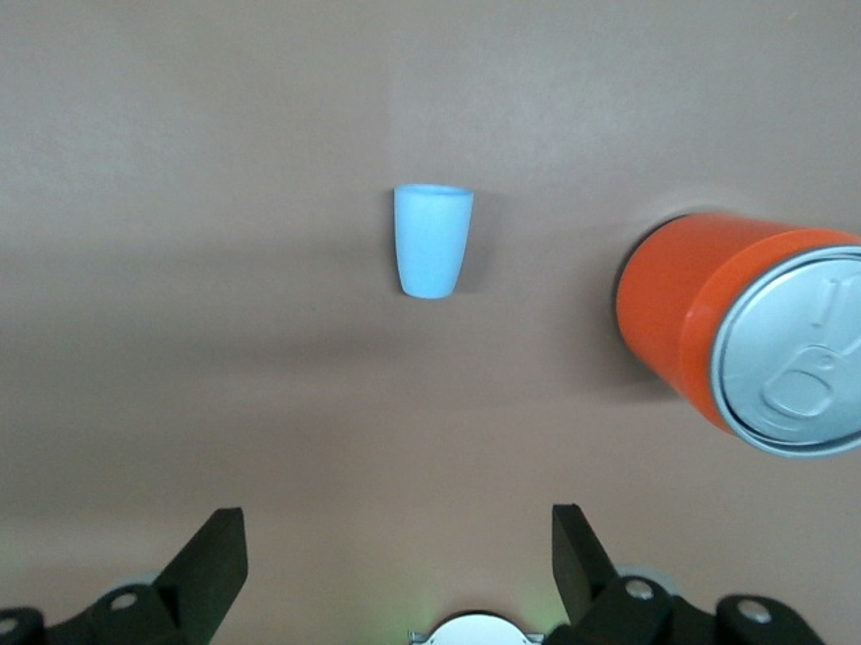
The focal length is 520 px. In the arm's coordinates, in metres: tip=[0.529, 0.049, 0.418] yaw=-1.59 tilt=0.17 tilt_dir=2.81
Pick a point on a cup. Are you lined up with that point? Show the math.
Cup: pixel (432, 214)
Spot straight below the gripper: (438, 280)
Offset right in the image: about -0.004 m
Offset up in the image: about 0.067 m
Image right, in the arm's axes = (cos(yaw), sin(yaw)) = (cos(-1.59), sin(-1.59)) = (-0.019, -1.000)
Image up, in the arm's axes = (-sin(yaw), cos(yaw)) = (1.000, -0.019)
Move = offset right * image right + offset up * image up = -0.004 * (-0.019, -1.000) + 0.067 * (1.000, -0.019) = (0.067, 0.003) m
Target = tip + move = (0.529, 0.049) + (0.067, 0.003) = (0.596, 0.052) m
Distance to move = sqrt(0.067^2 + 0.003^2) = 0.067 m
Lined up (within 0.02 m)? 0.067 >= 0.02, so no
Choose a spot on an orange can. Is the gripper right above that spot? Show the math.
Orange can: pixel (740, 308)
Spot straight below the gripper: (438, 280)
Offset right in the image: about 0.227 m
Offset up in the image: about 0.006 m (measured in the arm's xy plane; from this camera angle, the point appears below the landing spot)
Image right, in the arm's axes = (cos(yaw), sin(yaw)) = (cos(-1.59), sin(-1.59)) = (-0.019, -1.000)
Image up, in the arm's axes = (-sin(yaw), cos(yaw)) = (1.000, -0.019)
Move = offset right * image right + offset up * image up = 0.227 * (-0.019, -1.000) + 0.006 * (1.000, -0.019) = (0.002, -0.227) m
Target = tip + move = (0.529, 0.049) + (0.002, -0.227) = (0.531, -0.178) m
Distance to move = sqrt(0.002^2 + (-0.227)^2) = 0.227 m
Lined up (within 0.02 m)? 0.227 >= 0.02, so no
